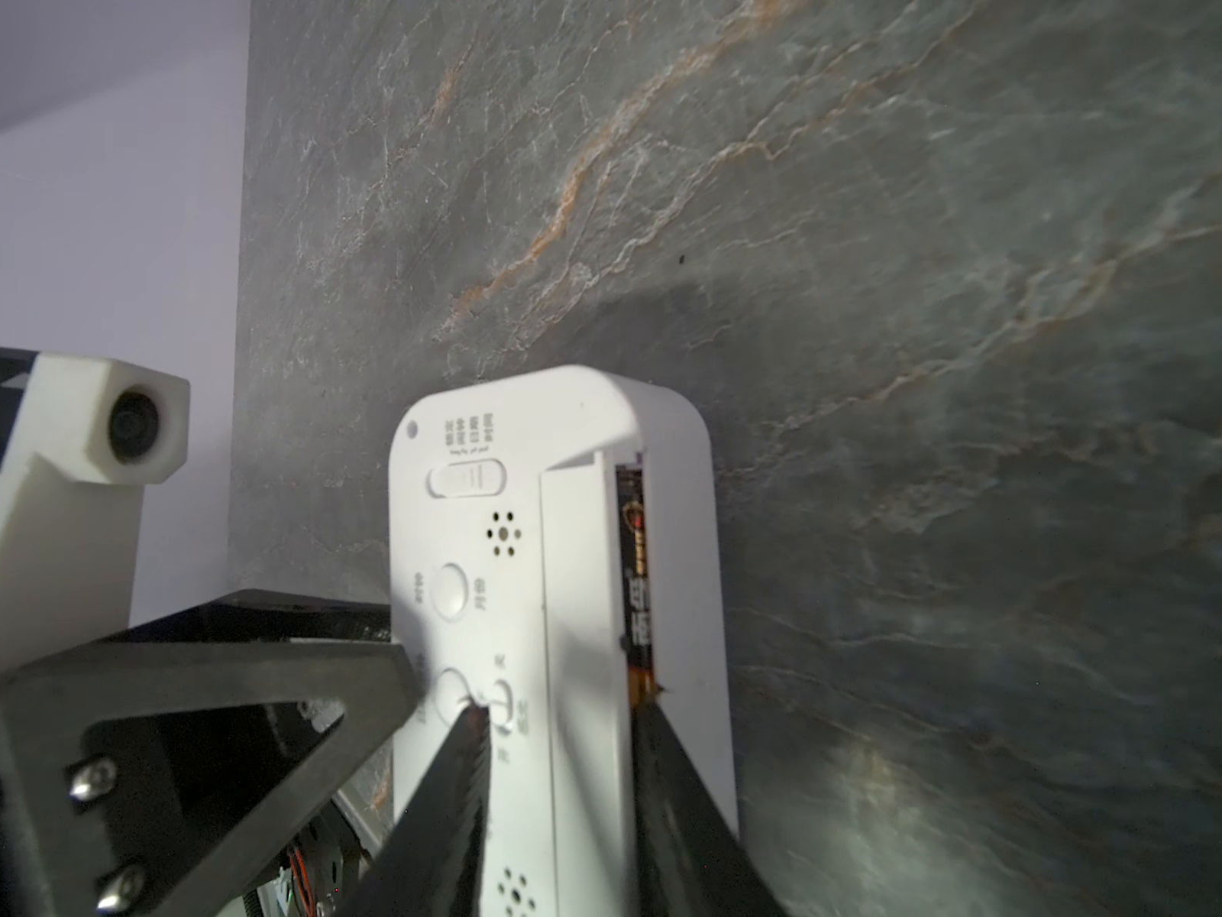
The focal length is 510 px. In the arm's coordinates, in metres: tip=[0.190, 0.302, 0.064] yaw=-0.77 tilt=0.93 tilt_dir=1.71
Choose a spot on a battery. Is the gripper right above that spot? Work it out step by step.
Battery: at (636, 571)
Going straight down, the gripper lands at: (580, 730)
Gap right in the image ≈ 0.005 m
Gap up in the image ≈ 0.027 m
Image right, in the arm's axes = (cos(yaw), sin(yaw)) = (cos(-0.77), sin(-0.77)) = (0.718, -0.696)
Image up, in the arm's axes = (-sin(yaw), cos(yaw)) = (0.696, 0.718)
Move = gap right × image right + gap up × image up = 0.005 × (0.718, -0.696) + 0.027 × (0.696, 0.718) = (0.022, 0.016) m
Target = tip + move = (0.190, 0.302) + (0.022, 0.016) = (0.212, 0.318) m
Distance to move = √(0.022² + 0.016²) = 0.027 m
Lined up (within 0.02 m)? 0.027 ≥ 0.02, so no
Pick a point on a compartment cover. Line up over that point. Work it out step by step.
Compartment cover: at (577, 596)
Going straight down, the gripper lands at: (580, 730)
Gap right in the image ≈ -0.002 m
Gap up in the image ≈ 0.023 m
Image right, in the arm's axes = (cos(yaw), sin(yaw)) = (cos(-0.77), sin(-0.77)) = (0.718, -0.696)
Image up, in the arm's axes = (-sin(yaw), cos(yaw)) = (0.696, 0.718)
Move = gap right × image right + gap up × image up = -0.002 × (0.718, -0.696) + 0.023 × (0.696, 0.718) = (0.015, 0.018) m
Target = tip + move = (0.190, 0.302) + (0.015, 0.018) = (0.205, 0.320) m
Distance to move = √(0.015² + 0.018²) = 0.023 m
Lined up before moving (within 0.02 m)? 0.023 ≥ 0.02, so no
